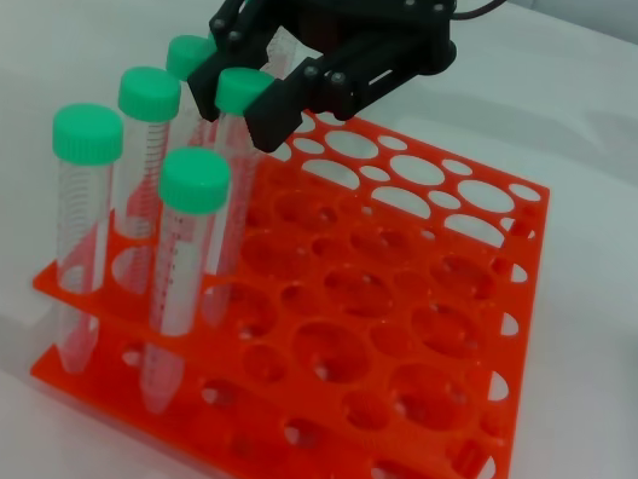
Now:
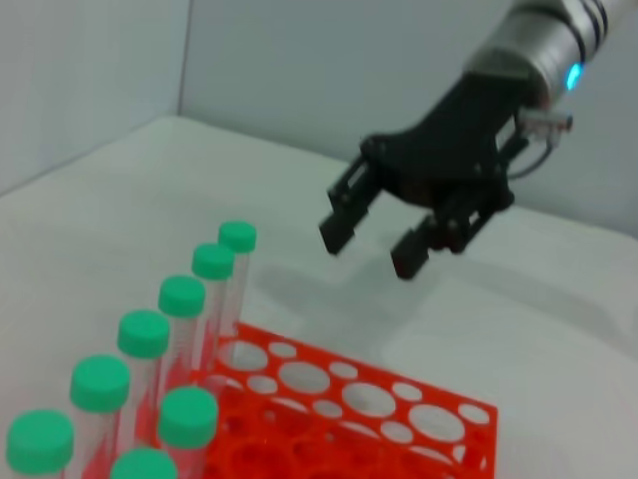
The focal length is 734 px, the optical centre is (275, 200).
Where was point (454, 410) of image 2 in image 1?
[505, 188]
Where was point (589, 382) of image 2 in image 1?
[635, 190]
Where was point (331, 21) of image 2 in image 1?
out of view
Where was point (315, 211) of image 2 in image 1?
hidden
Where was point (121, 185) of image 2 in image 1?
out of view
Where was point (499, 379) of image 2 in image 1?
[543, 178]
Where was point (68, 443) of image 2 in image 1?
[117, 136]
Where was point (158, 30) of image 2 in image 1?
out of view
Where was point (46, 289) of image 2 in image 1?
[79, 56]
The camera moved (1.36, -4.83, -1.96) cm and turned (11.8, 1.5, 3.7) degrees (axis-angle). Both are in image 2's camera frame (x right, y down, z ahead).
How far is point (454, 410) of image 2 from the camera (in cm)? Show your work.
In image 1: (505, 188)
Lens distortion: small
Without the rotation = (505, 188) rotated by (-11.8, -1.5, -3.7) degrees = (491, 326)
Disparity in y = 326 - 410 = -84 px
Pixels from centre = 326 - 200 = 126 px
Depth = (focal length · move down - pixels from centre · move ahead) / disparity = (734 · (-4.83) - 126 · (-1.96)) / (-84) = (-3545.22 - (-246.96)) / (-84) = -3298.26 / (-84) = 39.3 cm
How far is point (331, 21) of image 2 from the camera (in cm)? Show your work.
In image 1: out of view, so can't triangulate
Depth ≈ 87.2 cm
